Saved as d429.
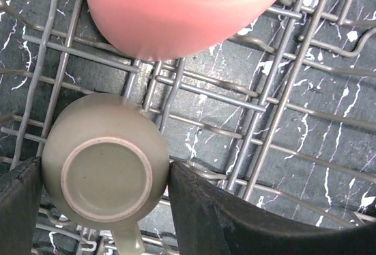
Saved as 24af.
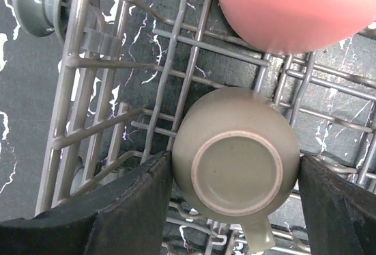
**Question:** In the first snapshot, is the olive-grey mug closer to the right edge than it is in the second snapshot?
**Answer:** no

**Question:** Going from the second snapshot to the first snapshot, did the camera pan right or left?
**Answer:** right

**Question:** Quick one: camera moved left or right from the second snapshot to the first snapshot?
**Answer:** right

